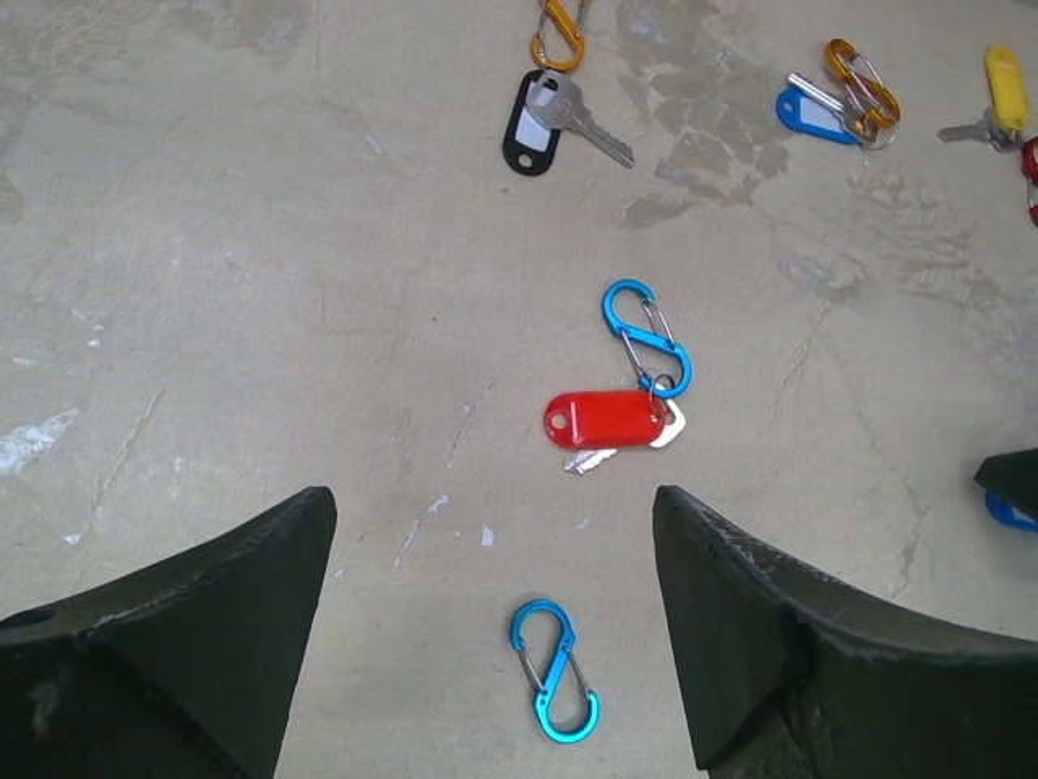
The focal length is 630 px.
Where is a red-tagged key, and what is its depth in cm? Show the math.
Position in the image: (618, 417)
Endpoints: (544, 422), (663, 416)
Size in the image = sqrt((663 - 544)**2 + (422 - 416)**2) = 119 px
Physical size ~ 4.8 cm
Distance from the camera = focal length * physical size / size in the image = 630 * 4.8 / 119 = 25.4 cm
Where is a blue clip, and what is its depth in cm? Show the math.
Position in the image: (563, 653)
Endpoints: (529, 602), (579, 739)
Size in the image = sqrt((579 - 529)**2 + (739 - 602)**2) = 146 px
Physical size ~ 5.3 cm
Distance from the camera = focal length * physical size / size in the image = 630 * 5.3 / 146 = 22.9 cm
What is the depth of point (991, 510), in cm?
28.7
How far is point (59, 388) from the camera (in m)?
0.206
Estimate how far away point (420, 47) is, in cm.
25.6
